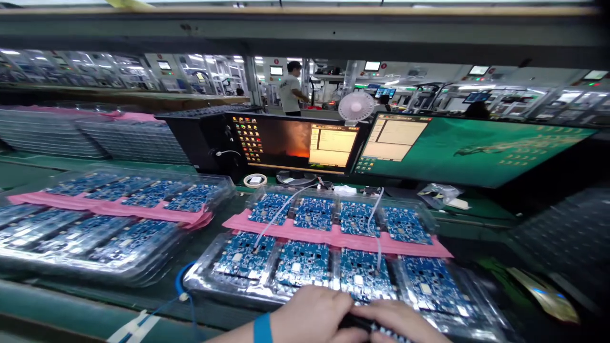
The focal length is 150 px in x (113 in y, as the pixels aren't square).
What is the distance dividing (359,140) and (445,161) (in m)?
0.316

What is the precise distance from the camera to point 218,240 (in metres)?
0.350

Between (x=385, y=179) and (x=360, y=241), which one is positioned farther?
(x=385, y=179)

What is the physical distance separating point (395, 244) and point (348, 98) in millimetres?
518

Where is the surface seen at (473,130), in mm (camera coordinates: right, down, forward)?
(465, -153, 432)

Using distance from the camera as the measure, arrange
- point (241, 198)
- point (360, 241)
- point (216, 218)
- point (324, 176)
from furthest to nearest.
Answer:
point (324, 176) > point (241, 198) > point (216, 218) > point (360, 241)

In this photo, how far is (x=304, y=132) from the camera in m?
0.498

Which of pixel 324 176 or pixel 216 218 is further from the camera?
pixel 324 176

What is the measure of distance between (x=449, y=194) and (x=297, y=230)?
2.138 ft

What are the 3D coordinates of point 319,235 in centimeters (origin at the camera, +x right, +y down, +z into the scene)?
(2.2, 22.3, 39.7)

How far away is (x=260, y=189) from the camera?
0.528 meters

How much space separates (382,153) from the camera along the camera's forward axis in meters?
0.527

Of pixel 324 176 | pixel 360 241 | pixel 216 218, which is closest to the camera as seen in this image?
pixel 360 241

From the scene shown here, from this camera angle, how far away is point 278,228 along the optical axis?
0.411 metres

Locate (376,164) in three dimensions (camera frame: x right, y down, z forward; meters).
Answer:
(0.248, -0.036, 0.569)

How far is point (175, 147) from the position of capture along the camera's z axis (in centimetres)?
71.5

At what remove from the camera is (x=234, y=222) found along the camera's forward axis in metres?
0.415

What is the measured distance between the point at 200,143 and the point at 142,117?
65.3 cm

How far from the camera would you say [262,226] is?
40.5 cm

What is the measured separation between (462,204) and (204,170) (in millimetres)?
1049

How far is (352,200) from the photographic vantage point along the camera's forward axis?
0.529 metres

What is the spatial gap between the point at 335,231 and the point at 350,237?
1.65 inches

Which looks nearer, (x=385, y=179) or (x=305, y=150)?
(x=305, y=150)
